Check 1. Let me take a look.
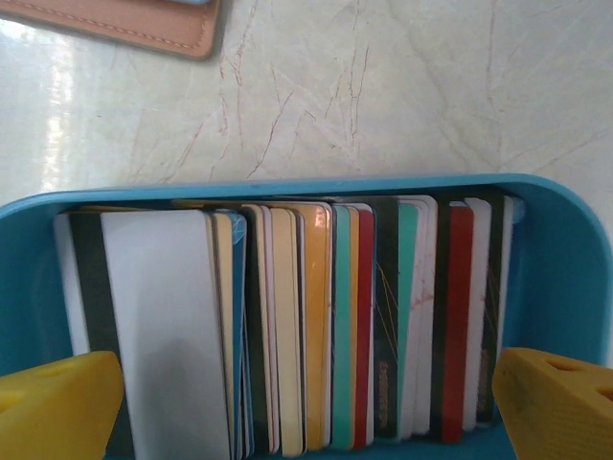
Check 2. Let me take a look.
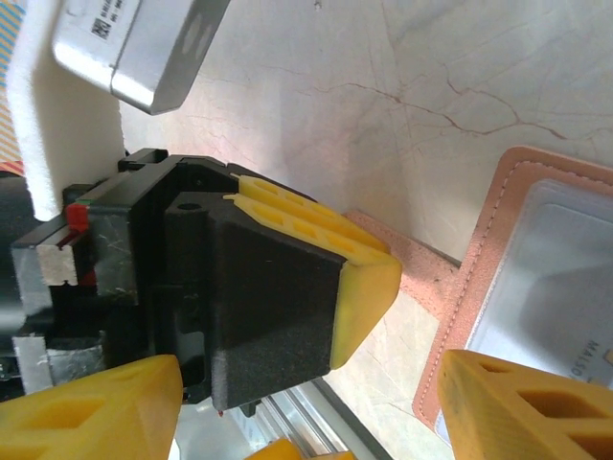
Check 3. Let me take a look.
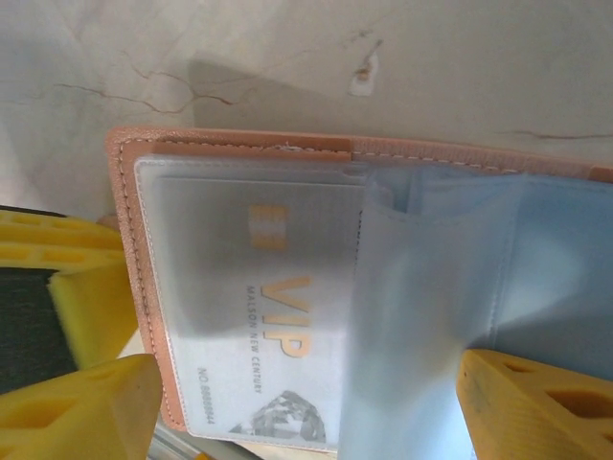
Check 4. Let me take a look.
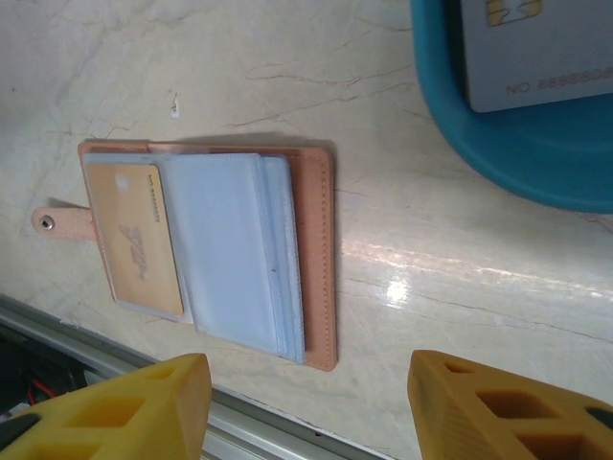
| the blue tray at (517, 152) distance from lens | 10.3 cm. |
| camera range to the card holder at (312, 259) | 16.0 cm. |
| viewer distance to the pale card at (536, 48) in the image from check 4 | 9.3 cm. |
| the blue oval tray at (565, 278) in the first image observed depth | 12.6 cm. |
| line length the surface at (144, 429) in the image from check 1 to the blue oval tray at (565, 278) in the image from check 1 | 14.9 cm. |
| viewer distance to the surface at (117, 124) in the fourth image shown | 19.9 cm. |
